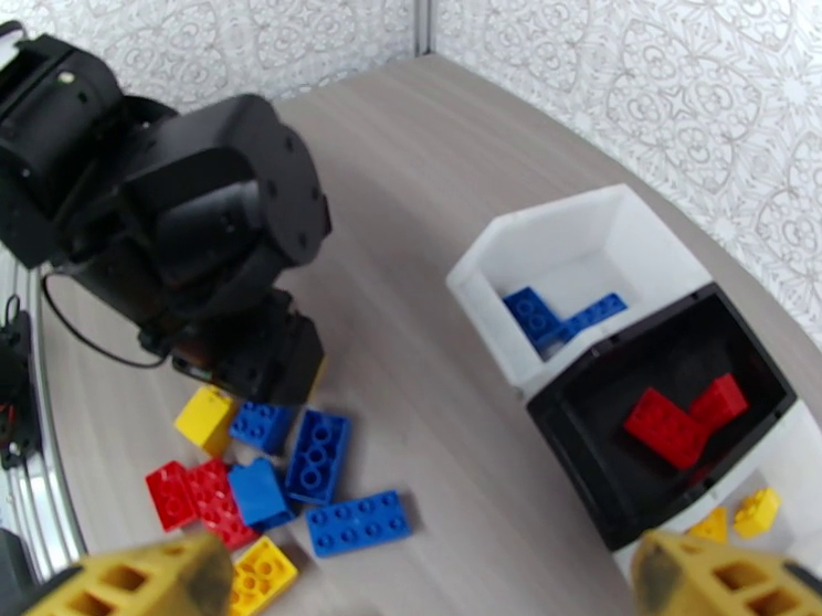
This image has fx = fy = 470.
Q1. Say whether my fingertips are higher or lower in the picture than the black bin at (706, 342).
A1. lower

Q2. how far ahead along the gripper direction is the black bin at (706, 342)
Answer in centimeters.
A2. 24.0 centimeters

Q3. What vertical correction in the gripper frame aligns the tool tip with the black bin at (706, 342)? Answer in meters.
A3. down 0.071 meters

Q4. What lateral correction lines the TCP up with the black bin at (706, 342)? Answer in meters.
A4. right 0.223 meters

